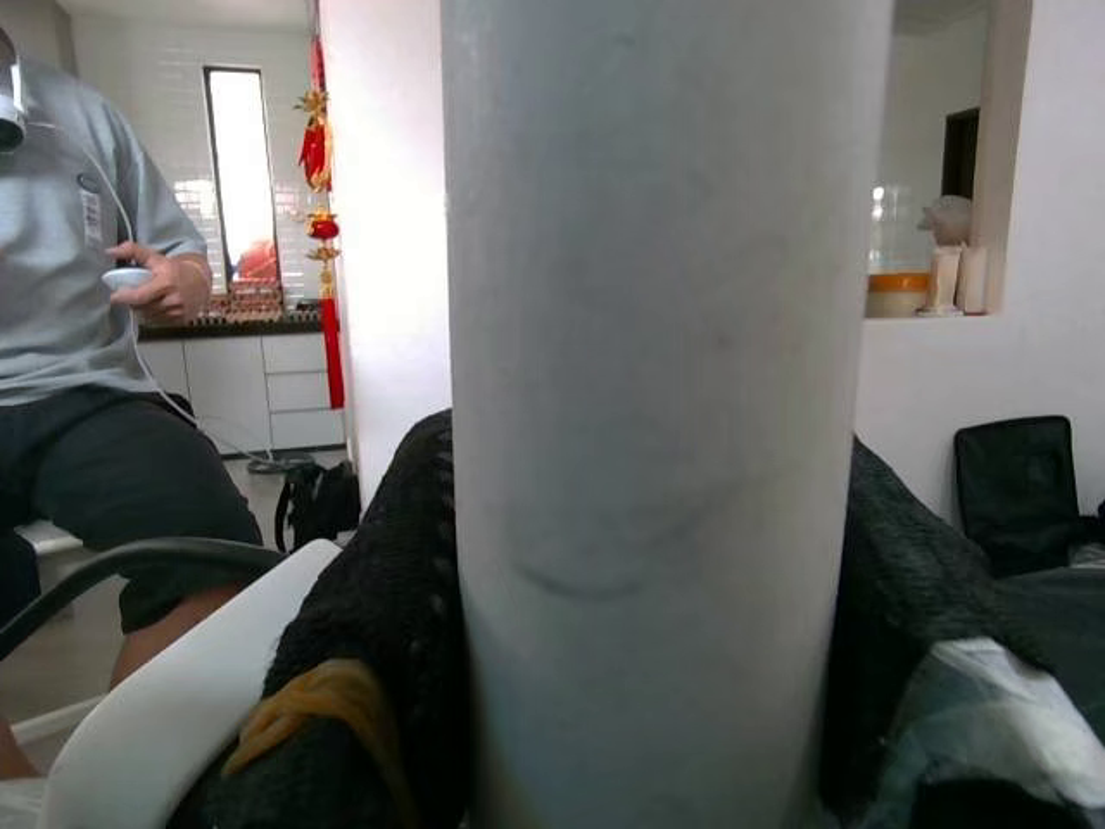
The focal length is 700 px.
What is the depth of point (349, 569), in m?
0.062
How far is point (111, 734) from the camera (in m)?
0.086
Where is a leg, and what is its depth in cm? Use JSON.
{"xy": [667, 417], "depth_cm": 5.2}
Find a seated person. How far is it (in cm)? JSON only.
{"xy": [94, 346], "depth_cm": 99.5}
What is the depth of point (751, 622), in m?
0.055
